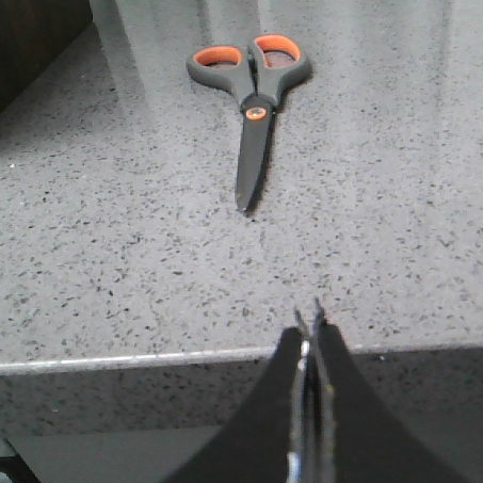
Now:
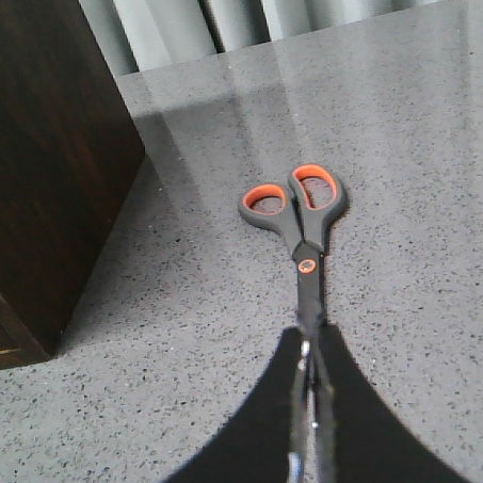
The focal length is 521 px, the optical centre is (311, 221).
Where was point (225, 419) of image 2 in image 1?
[134, 239]
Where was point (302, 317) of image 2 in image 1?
[242, 158]
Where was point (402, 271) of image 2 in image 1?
[362, 130]
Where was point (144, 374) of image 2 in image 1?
[45, 196]
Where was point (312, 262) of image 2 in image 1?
[263, 110]
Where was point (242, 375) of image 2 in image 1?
[163, 204]
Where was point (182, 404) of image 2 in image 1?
[85, 224]
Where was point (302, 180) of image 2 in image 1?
[263, 50]
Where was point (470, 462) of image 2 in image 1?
[416, 289]
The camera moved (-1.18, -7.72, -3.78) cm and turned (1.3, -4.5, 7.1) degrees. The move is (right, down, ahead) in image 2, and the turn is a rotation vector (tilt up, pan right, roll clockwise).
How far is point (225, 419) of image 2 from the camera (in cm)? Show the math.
In image 1: (134, 239)
Lens distortion: small
Without the rotation = (134, 239) rotated by (-1.3, 4.5, -7.1) degrees = (182, 269)
Disparity in y = 269 - 419 = -150 px
Pixels from centre = 269 - 221 = 48 px
Depth = (focal length * move down - pixels from centre * move ahead) / disparity = (521 * (-7.72) - 48 * (-3.78)) / (-150) = (-4022.12 - (-181.44)) / (-150) = -3840.68 / (-150) = 25.6 cm
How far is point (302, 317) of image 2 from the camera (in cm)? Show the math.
In image 1: (242, 158)
Lens distortion: small
Without the rotation = (242, 158) rotated by (-1.3, 4.5, -7.1) degrees = (277, 177)
Disparity in y = 177 - 317 = -140 px
Pixels from centre = 177 - 221 = -44 px
Depth = (focal length * move down - pixels from centre * move ahead) / disparity = (521 * (-7.72) - (-44) * (-3.78)) / (-140) = (-4022.12 - 166.32) / (-140) = -4188.44 / (-140) = 29.9 cm
